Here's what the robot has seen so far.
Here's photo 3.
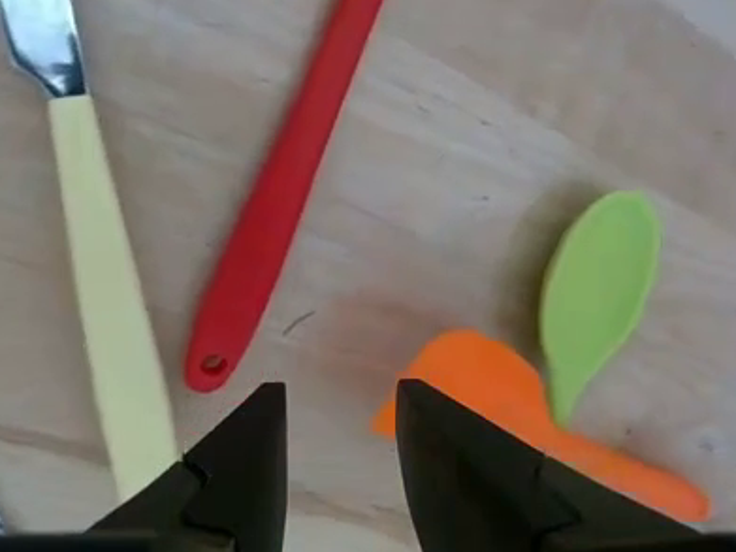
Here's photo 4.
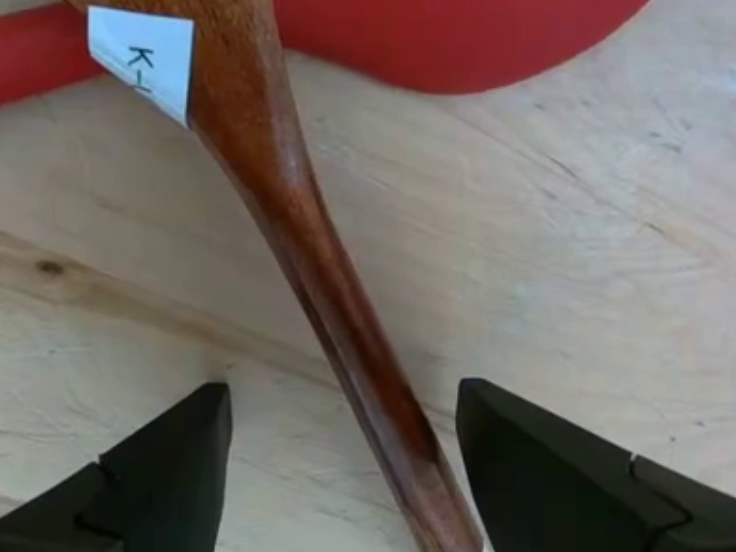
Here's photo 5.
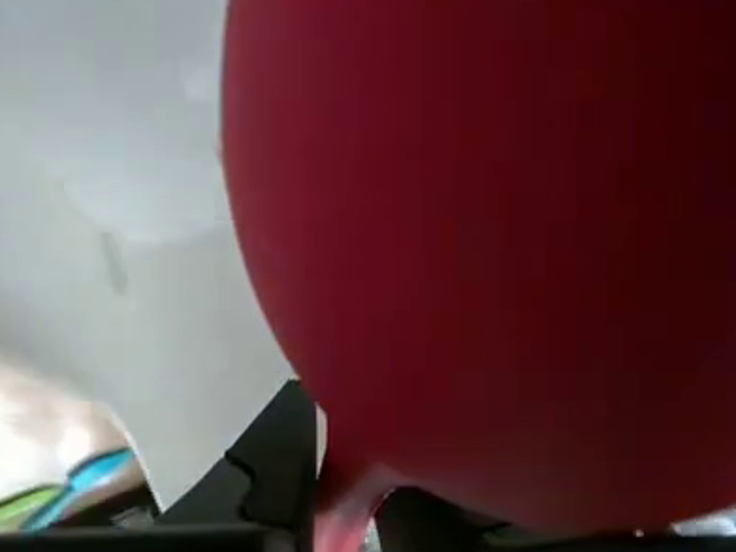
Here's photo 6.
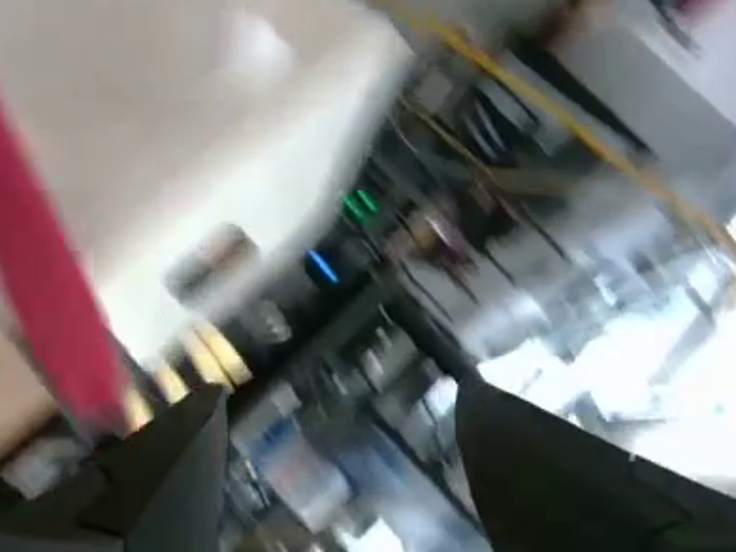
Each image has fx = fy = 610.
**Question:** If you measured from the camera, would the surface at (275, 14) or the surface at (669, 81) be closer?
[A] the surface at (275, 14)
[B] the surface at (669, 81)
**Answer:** [A] the surface at (275, 14)

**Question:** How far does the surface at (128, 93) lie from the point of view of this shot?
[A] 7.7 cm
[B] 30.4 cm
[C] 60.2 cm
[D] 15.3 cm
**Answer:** [D] 15.3 cm

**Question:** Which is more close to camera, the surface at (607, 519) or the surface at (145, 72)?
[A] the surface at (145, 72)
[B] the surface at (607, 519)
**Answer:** [B] the surface at (607, 519)

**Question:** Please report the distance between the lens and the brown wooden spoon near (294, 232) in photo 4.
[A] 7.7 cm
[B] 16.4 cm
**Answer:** [A] 7.7 cm

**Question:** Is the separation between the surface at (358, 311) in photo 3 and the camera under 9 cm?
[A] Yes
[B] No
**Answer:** [B] No

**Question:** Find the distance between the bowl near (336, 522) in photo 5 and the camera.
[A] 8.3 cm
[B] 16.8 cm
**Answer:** [A] 8.3 cm

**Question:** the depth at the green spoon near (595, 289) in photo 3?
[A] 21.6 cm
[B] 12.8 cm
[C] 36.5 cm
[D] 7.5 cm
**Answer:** [A] 21.6 cm

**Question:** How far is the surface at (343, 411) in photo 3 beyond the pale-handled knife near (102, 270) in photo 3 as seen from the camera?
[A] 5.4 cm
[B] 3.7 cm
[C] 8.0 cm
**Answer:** [A] 5.4 cm

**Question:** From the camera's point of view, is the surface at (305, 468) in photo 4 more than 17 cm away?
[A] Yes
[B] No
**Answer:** [B] No

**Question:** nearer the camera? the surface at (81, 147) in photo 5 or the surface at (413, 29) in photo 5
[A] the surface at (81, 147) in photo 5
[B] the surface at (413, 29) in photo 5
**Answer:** [B] the surface at (413, 29) in photo 5

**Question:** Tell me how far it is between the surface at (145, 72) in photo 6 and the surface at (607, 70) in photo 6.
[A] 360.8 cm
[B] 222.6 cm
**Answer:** [A] 360.8 cm

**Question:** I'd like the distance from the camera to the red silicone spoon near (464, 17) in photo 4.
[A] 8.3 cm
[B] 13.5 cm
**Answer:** [A] 8.3 cm

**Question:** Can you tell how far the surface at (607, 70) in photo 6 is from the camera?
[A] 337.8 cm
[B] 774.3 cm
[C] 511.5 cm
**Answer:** [A] 337.8 cm

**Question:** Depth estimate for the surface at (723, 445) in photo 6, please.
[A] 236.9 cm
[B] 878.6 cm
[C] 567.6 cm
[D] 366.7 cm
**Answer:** [D] 366.7 cm

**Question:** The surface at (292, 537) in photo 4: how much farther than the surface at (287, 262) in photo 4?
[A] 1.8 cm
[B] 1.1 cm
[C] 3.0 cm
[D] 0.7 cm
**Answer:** [C] 3.0 cm

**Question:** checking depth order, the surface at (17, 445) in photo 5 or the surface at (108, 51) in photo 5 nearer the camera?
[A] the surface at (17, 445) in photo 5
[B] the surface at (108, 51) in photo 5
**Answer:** [B] the surface at (108, 51) in photo 5

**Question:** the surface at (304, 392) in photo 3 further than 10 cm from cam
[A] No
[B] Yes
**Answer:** [B] Yes

